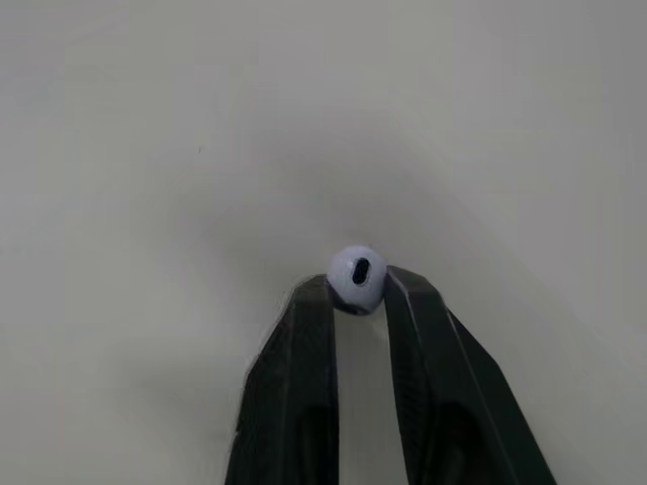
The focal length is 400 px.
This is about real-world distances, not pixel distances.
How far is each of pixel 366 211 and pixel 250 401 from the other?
6.4 centimetres

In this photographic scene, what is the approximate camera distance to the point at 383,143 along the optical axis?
0.378ft

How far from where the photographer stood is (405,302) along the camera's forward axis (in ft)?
0.247

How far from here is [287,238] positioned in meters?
0.105

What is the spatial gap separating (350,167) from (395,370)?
2.28 inches

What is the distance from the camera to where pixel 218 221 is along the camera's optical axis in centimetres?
10.4

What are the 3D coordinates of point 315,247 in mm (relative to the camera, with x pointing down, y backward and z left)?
(1, -106, 3)

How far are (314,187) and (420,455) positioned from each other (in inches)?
2.75

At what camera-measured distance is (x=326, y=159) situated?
4.38 inches

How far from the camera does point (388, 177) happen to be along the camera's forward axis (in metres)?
0.114

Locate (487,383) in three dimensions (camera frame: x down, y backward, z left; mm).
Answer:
(23, -63, -26)

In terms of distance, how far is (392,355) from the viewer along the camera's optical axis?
0.268ft

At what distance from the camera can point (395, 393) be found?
8.0 centimetres

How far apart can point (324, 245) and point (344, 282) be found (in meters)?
0.017

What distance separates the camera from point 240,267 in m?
0.102

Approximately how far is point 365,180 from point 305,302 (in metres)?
0.049

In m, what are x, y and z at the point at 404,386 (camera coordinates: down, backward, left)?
(0.027, -0.075, -0.015)
